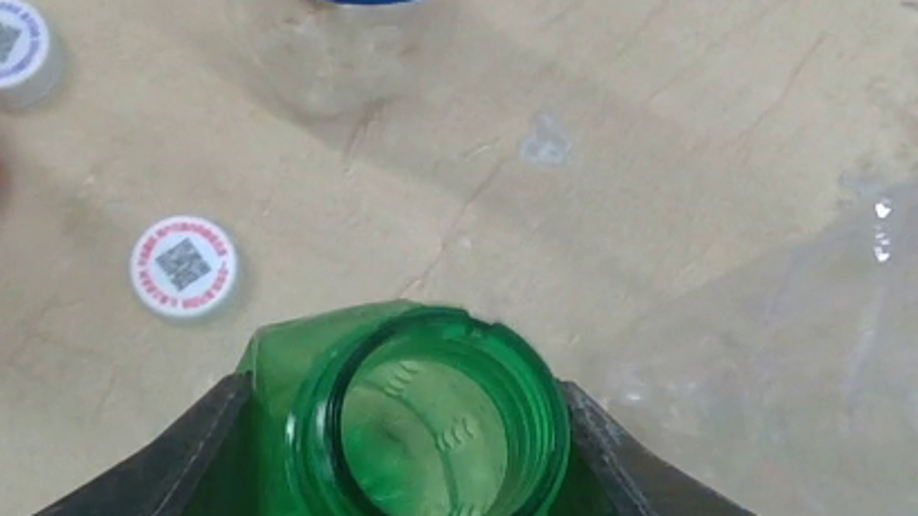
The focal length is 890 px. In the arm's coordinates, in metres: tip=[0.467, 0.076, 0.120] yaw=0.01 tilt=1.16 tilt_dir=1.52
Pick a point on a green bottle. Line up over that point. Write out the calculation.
Green bottle: pixel (409, 425)
Spot straight below the gripper: (406, 400)
Offset right in the image ≈ -0.002 m
Offset up in the image ≈ -0.007 m
Image right, in the arm's axes = (cos(yaw), sin(yaw)) = (cos(0.01), sin(0.01)) = (1.000, 0.010)
Image up, in the arm's axes = (-sin(yaw), cos(yaw)) = (-0.010, 1.000)
Move = offset right × image right + offset up × image up = -0.002 × (1.000, 0.010) + (-0.007) × (-0.010, 1.000) = (-0.002, -0.007) m
Goal = tip + move = (0.467, 0.076) + (-0.002, -0.007) = (0.465, 0.069) m
Distance to move = √((-0.002)² + (-0.007)²) = 0.007 m
Lined up before moving (within 0.02 m)? 0.007 < 0.02, so yes
